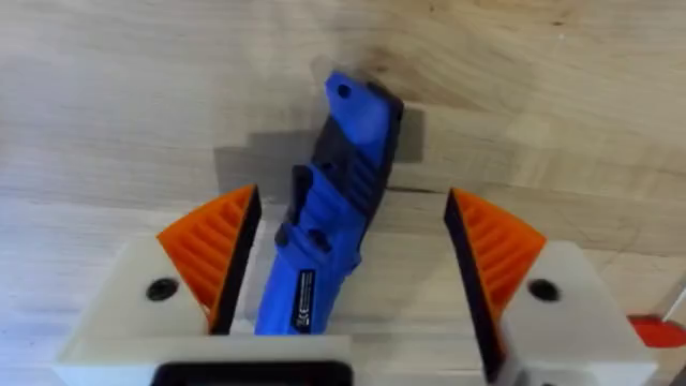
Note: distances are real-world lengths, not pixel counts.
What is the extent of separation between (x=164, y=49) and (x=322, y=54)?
0.083 m

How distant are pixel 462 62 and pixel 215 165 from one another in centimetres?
15.8

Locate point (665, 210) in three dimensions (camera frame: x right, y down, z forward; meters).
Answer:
(0.242, 0.018, 0.298)

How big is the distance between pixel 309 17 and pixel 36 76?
0.474ft

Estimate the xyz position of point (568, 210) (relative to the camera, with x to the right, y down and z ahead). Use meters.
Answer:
(0.161, 0.017, 0.286)

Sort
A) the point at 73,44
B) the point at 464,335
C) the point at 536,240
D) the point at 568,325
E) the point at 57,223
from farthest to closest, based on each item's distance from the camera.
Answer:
1. the point at 464,335
2. the point at 57,223
3. the point at 73,44
4. the point at 536,240
5. the point at 568,325

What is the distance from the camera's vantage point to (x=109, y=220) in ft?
0.796

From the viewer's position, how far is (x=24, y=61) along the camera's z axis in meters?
0.199

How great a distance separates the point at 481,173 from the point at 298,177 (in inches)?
4.94

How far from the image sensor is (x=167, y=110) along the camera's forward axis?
0.219 m

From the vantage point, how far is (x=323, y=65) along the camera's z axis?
219mm

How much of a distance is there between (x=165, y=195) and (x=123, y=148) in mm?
36

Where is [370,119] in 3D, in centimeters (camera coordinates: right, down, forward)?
(1.1, -3.5, 20.0)

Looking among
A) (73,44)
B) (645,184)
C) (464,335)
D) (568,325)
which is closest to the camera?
(568,325)

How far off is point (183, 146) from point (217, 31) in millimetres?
68

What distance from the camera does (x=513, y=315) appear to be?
9.9 centimetres

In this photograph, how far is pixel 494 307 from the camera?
0.106 metres

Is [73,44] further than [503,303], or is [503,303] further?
[73,44]

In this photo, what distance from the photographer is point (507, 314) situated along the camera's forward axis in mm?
100

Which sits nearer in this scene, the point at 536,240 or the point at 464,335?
the point at 536,240

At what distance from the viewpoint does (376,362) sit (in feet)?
1.093

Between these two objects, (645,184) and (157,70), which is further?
(645,184)

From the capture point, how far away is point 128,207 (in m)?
0.241
